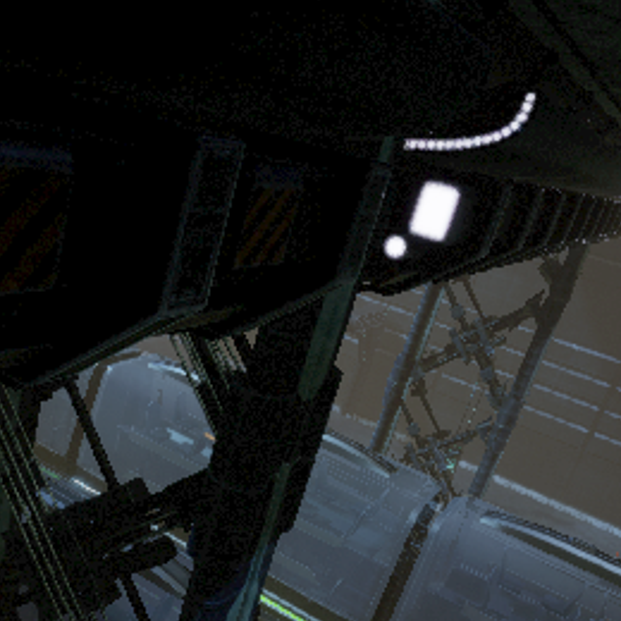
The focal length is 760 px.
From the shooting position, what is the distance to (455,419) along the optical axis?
3235cm

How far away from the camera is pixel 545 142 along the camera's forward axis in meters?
5.87

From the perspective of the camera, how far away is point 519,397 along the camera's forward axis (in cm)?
1767

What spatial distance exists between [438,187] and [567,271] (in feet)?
40.9

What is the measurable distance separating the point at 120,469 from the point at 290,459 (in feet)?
52.0

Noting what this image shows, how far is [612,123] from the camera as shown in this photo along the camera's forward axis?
28.0 feet

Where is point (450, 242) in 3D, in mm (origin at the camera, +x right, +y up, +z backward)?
(898, 420, -5472)

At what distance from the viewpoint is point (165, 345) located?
35708 mm

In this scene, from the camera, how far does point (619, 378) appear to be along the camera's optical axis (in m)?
29.6

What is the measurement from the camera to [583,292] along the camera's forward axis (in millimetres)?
30071

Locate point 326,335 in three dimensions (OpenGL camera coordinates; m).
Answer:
(0.07, -0.19, -5.11)

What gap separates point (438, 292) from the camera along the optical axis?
1849cm

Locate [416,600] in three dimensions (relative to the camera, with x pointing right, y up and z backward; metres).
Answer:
(2.24, -6.36, -16.46)

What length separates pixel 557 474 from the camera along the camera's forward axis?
30.9 meters

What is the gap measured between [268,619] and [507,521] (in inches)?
216
